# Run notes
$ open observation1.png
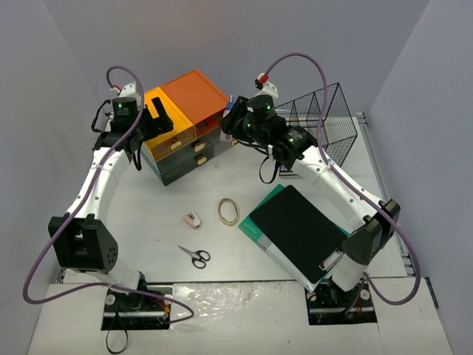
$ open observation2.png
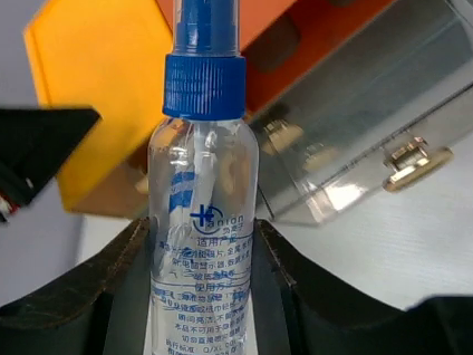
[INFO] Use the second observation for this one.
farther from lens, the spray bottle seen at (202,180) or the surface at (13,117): surface at (13,117)
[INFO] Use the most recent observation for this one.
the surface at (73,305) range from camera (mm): 75
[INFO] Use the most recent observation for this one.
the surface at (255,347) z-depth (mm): 490
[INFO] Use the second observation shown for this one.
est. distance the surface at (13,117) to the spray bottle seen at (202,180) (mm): 207
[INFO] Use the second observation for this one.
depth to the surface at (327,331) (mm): 52
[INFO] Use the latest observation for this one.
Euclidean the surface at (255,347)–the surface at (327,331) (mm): 470
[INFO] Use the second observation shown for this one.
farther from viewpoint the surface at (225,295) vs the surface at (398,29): surface at (398,29)
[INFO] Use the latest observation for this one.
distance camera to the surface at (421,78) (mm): 425
